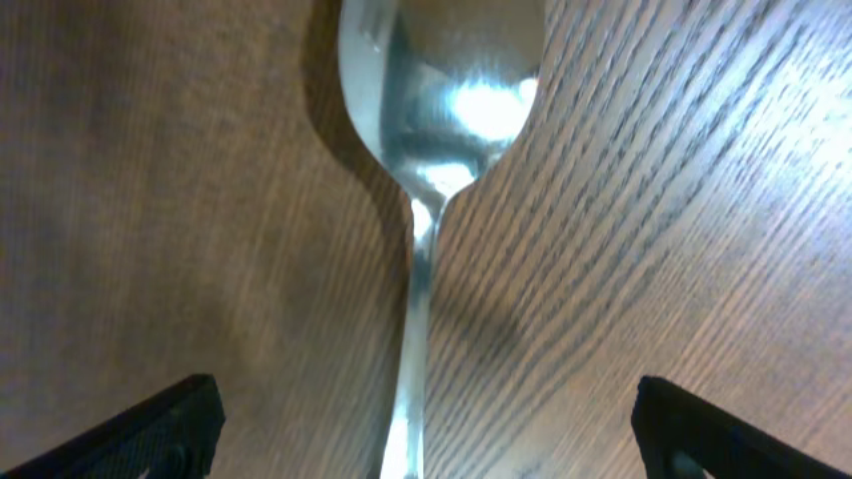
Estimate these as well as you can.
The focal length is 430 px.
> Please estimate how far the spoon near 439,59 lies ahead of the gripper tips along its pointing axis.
roughly 2.8 centimeters
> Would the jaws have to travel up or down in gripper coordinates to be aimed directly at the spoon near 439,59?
up
